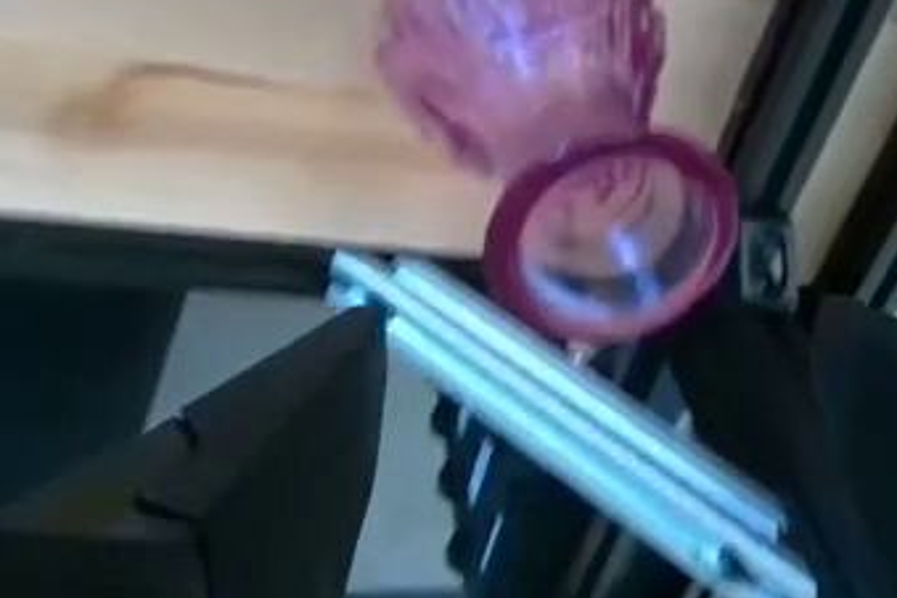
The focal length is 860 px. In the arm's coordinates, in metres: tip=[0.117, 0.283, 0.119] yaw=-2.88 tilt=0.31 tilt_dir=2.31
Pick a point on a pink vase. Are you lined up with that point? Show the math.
Pink vase: at (519, 33)
Where the gripper would land: (569, 222)
Offset right in the image: about -0.003 m
Offset up in the image: about 0.015 m
Image right, in the arm's axes = (cos(yaw), sin(yaw)) = (cos(-2.88), sin(-2.88)) = (-0.966, -0.259)
Image up, in the arm's axes = (-sin(yaw), cos(yaw)) = (0.259, -0.966)
Move = offset right * image right + offset up * image up = -0.003 * (-0.966, -0.259) + 0.015 * (0.259, -0.966) = (0.007, -0.014) m
Goal = tip + move = (0.117, 0.283) + (0.007, -0.014) = (0.124, 0.269) m
Distance to move = sqrt(0.007^2 + (-0.014)^2) = 0.016 m
Lined up (within 0.02 m)? 0.016 < 0.02, so yes
